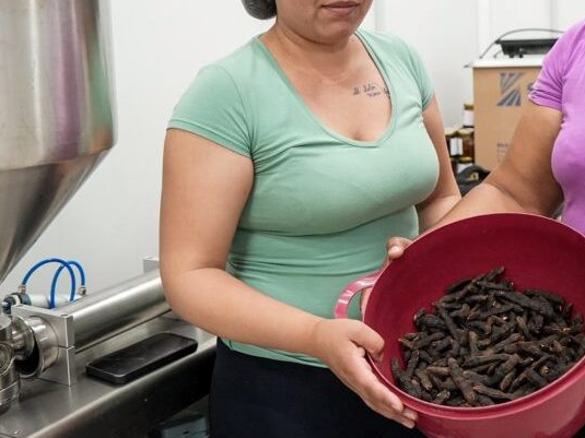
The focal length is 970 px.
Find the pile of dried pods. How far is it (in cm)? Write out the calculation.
Location: (489, 343)
Endpoints: (393, 365), (581, 323)
Size in pixels = √((581 − 393)² + (365 − 323)²) = 193 px
Actual size ≈ 24.5 cm
Depth = focal length × actual size / size in pixels = 970 × 24.5 / 193 = 123.1 cm
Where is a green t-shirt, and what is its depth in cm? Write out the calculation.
Location: (313, 174)
Endpoints: (259, 40), (319, 362)
Size in pixels = √((319 − 259)² + (362 − 40)²) = 328 px
Actual size ≈ 46.7 cm
Depth = focal length × actual size / size in pixels = 970 × 46.7 / 328 = 138.1 cm
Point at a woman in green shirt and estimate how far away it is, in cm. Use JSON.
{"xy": [299, 170], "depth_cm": 135.1}
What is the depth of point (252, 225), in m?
1.384
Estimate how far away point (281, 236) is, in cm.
139.2
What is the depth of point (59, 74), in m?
1.186
